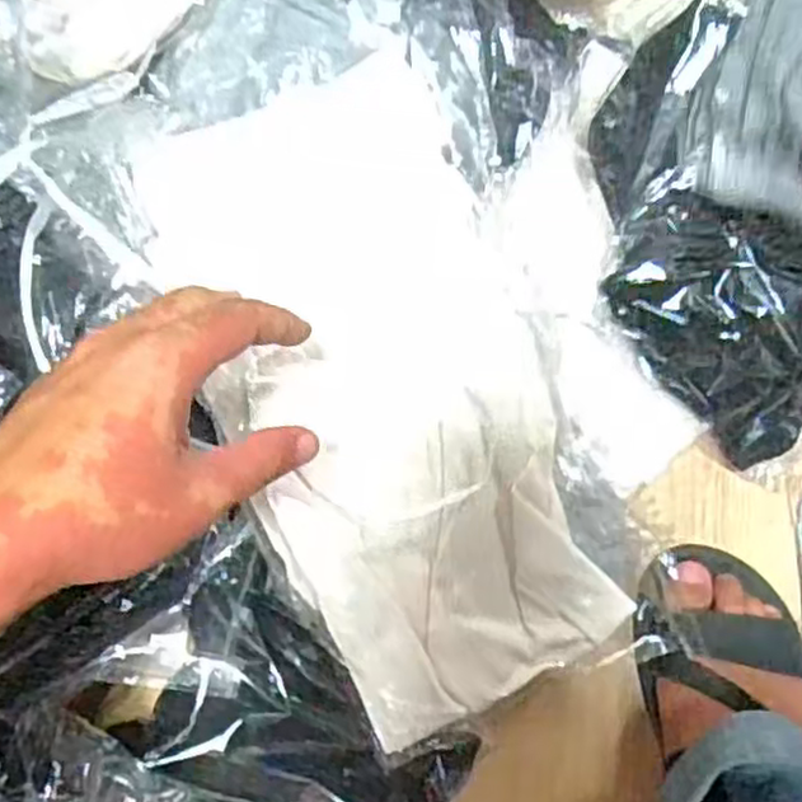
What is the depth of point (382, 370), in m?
0.477
